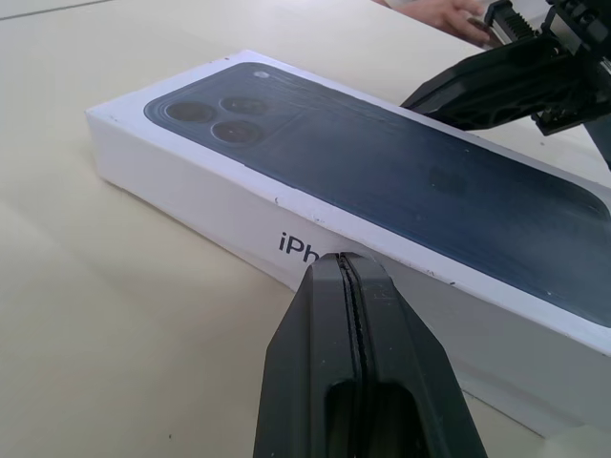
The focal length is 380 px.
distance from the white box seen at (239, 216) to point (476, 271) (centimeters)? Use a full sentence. Point (476, 271) lies at a distance from the white box seen at (239, 216) of about 6.7 cm.
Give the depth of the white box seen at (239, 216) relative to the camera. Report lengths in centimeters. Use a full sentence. The white box seen at (239, 216) sits 11.2 cm from the camera.
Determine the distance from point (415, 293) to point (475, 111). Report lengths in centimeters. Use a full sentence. The distance from point (415, 293) to point (475, 111) is 10.7 cm.
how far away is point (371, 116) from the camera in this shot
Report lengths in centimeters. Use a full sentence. The estimated depth of point (371, 116) from the camera is 15.5 cm.
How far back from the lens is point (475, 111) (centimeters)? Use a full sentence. Measured from the camera, point (475, 111) is 16.2 cm away.
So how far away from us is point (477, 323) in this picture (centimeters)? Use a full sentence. The depth at point (477, 323) is 9.2 cm.
